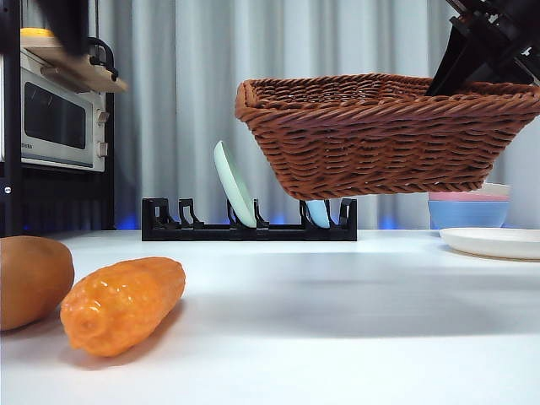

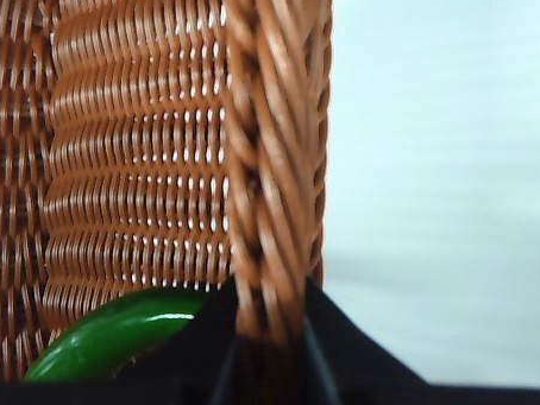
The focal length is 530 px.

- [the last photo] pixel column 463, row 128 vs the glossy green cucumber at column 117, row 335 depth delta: 0.145 m.
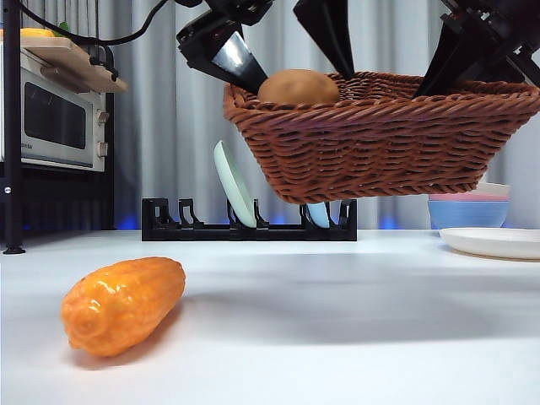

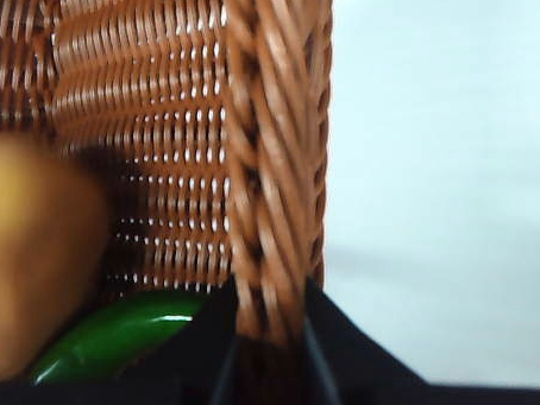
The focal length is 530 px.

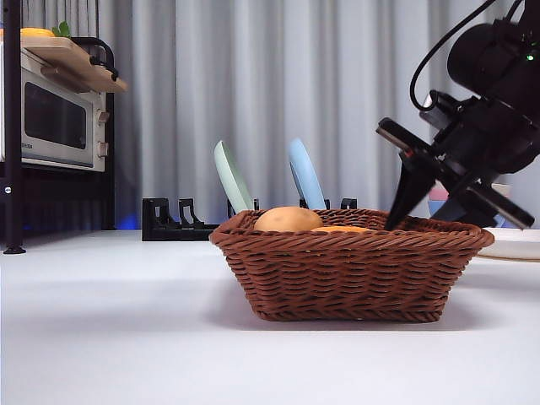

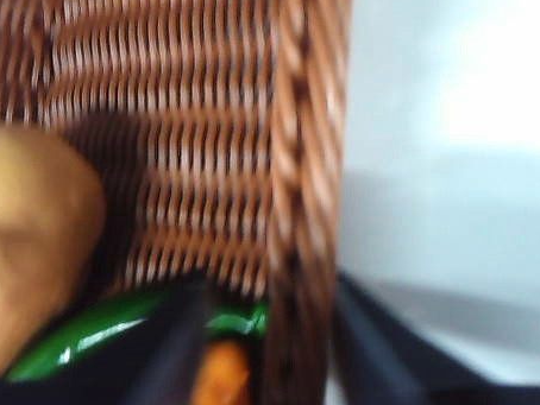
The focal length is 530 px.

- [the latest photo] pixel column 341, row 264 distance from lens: 0.187 m.
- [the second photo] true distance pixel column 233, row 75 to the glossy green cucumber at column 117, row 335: 0.093 m.
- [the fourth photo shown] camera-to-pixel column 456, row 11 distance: 0.330 m.
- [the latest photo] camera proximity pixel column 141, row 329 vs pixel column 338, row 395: Pixel column 141, row 329.
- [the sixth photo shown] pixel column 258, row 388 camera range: 0.154 m.
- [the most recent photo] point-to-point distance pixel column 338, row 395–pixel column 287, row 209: 0.096 m.
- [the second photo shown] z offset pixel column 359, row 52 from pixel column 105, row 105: 0.130 m.
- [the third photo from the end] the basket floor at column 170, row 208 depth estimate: 0.200 m.
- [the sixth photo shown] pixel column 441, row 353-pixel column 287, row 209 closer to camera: Pixel column 441, row 353.
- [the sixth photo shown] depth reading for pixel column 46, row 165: 0.175 m.
